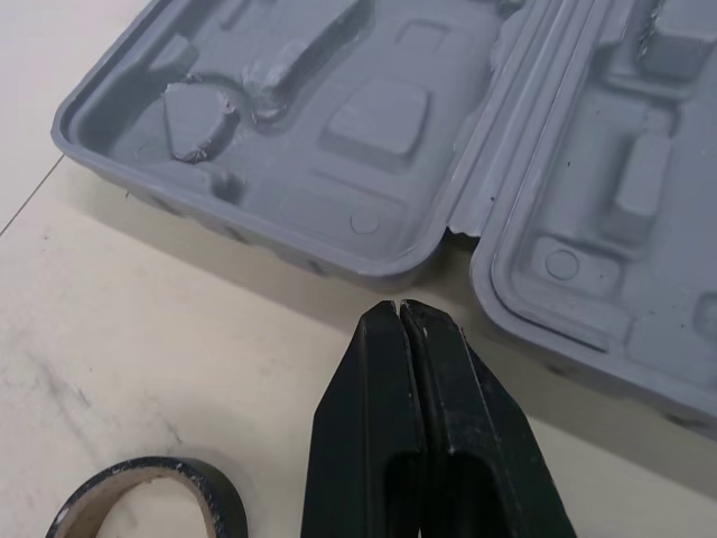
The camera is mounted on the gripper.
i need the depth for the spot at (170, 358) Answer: 12.0cm
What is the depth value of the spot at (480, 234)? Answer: 10.2cm
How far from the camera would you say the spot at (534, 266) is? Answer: 10.6cm
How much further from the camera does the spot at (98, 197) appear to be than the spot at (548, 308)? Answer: 5.0cm
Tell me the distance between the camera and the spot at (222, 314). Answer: 12.3cm
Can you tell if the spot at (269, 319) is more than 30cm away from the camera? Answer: no
